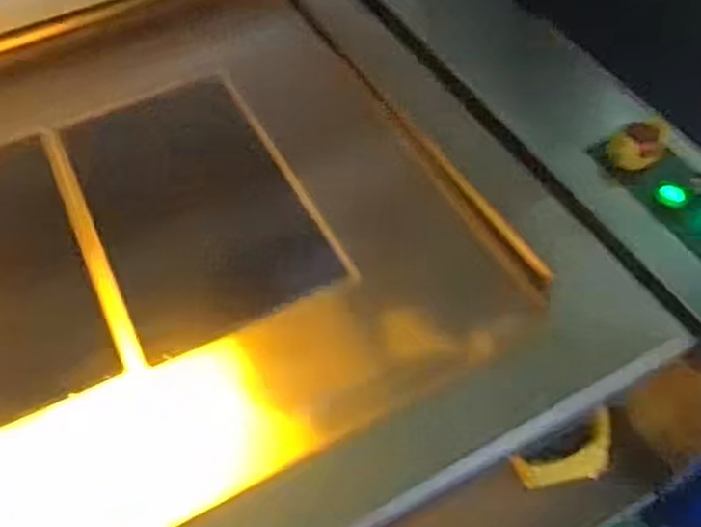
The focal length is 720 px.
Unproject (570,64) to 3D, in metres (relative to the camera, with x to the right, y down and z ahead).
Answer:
(0.483, -0.447, 1.596)

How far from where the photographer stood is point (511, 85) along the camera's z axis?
5.700ft

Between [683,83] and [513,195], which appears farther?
[683,83]

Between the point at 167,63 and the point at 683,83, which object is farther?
the point at 683,83

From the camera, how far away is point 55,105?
99.6cm

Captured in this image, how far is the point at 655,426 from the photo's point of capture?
0.904m

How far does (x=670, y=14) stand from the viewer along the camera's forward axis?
133.5cm

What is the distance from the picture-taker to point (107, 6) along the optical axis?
100.1 centimetres

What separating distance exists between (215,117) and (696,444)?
0.743 m

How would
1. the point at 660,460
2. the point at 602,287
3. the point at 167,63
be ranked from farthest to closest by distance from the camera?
the point at 167,63
the point at 660,460
the point at 602,287

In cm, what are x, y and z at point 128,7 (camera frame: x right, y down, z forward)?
(-32.5, -37.5, 100.2)

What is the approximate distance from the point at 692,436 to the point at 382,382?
37.8cm

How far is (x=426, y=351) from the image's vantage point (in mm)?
991

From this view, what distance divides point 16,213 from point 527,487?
2.467 ft

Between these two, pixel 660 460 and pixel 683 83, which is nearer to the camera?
pixel 660 460

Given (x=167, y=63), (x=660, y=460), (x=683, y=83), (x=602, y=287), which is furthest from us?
(x=683, y=83)

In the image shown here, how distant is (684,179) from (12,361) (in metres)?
0.855

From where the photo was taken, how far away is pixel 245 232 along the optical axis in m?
1.097

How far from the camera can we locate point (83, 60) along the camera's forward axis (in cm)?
99.9

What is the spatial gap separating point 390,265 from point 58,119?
525 mm

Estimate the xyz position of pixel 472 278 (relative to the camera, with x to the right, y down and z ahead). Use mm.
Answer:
(152, 15, 929)

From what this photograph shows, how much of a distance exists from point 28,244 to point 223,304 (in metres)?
0.306

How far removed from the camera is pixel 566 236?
802 mm
